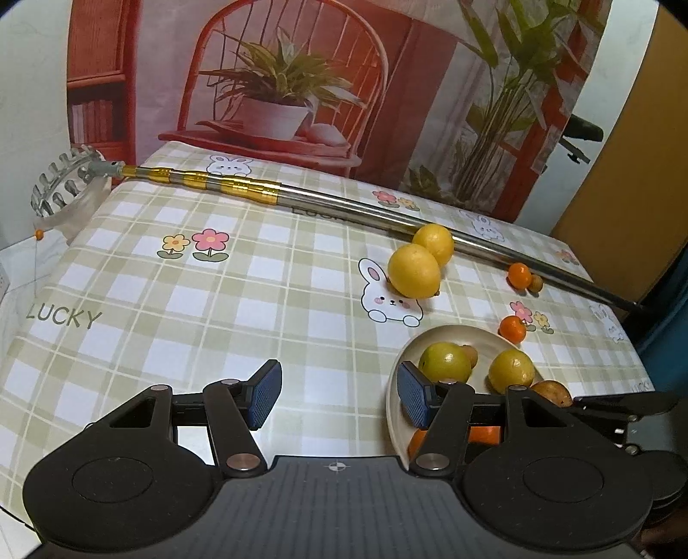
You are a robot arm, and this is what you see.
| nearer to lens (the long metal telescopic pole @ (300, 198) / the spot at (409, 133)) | The long metal telescopic pole @ (300, 198). |
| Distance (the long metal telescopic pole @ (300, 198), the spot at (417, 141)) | 0.428 m. |
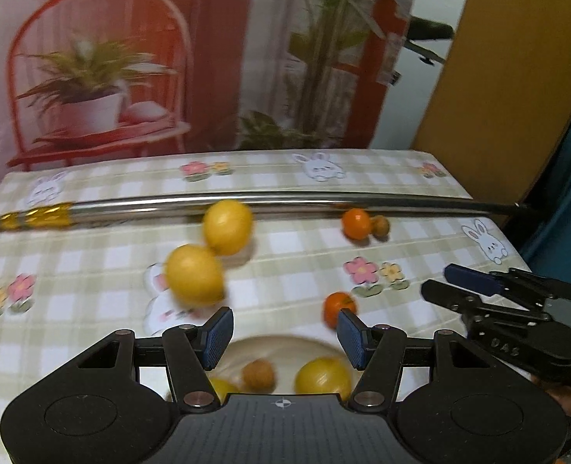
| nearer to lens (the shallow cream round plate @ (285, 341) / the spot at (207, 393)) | The spot at (207, 393). |
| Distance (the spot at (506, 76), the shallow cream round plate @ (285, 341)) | 0.648 m. |
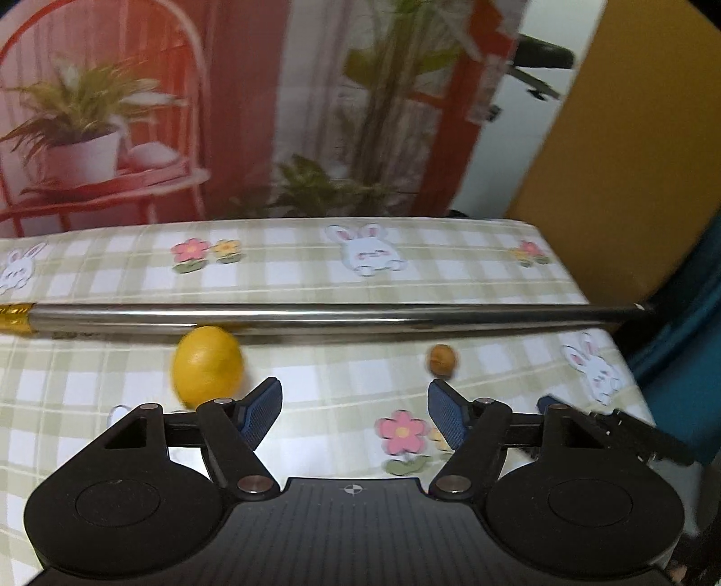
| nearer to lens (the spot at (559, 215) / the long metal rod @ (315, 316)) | The long metal rod @ (315, 316). |
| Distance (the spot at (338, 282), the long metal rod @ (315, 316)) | 0.073 m. |
